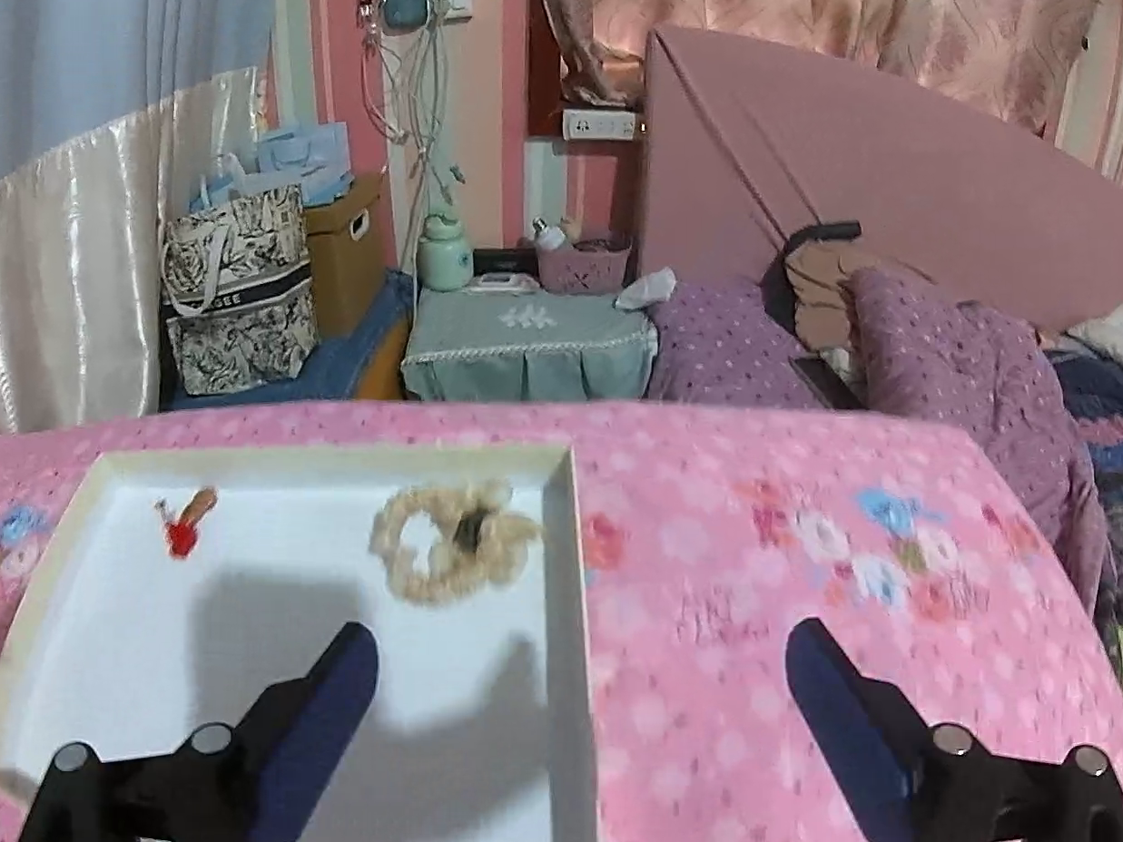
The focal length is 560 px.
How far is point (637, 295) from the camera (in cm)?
104.8
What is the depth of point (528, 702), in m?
0.235
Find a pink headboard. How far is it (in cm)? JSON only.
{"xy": [766, 139], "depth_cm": 91.3}
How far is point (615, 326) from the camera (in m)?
1.030
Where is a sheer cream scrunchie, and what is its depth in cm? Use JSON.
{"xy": [484, 541], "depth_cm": 28.1}
